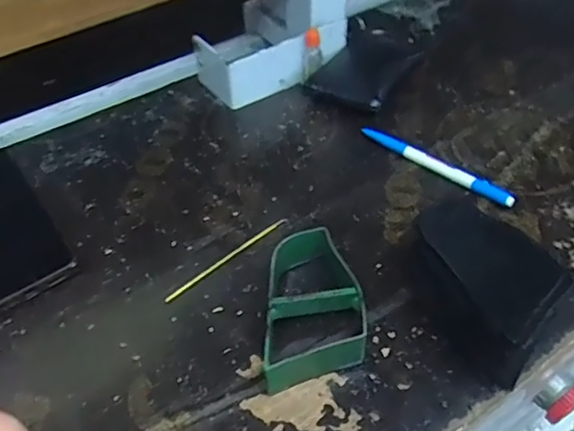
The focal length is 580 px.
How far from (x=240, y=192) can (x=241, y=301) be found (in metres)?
0.106

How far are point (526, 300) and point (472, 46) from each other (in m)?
0.365

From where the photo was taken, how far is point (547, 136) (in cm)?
50.1

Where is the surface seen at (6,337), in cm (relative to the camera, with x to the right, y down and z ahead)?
(-18.1, 7.8, 37.5)

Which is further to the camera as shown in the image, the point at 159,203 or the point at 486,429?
the point at 486,429

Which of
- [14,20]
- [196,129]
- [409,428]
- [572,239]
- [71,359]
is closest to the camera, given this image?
[409,428]

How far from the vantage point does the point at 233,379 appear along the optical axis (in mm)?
349

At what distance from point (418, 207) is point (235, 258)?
145 mm

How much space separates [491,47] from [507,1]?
155 millimetres

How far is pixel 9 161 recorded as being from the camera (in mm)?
483

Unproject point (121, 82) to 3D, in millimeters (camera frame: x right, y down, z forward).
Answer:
(-166, -133, 582)

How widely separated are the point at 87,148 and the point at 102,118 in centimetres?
4.1

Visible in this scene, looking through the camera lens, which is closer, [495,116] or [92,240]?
[92,240]

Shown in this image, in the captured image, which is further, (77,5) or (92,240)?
(77,5)

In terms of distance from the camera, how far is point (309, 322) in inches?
14.69

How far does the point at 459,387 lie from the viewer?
1.111 feet

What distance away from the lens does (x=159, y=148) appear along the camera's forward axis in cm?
50.4

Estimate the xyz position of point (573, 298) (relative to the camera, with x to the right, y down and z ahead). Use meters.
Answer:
(0.186, 0.054, 0.378)

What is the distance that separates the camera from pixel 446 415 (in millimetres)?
329

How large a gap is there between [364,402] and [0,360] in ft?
0.741

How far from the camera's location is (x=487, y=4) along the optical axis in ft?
2.288

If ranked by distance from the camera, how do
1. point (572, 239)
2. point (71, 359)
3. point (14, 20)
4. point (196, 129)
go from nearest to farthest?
point (71, 359)
point (572, 239)
point (196, 129)
point (14, 20)

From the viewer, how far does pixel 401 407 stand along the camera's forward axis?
333mm
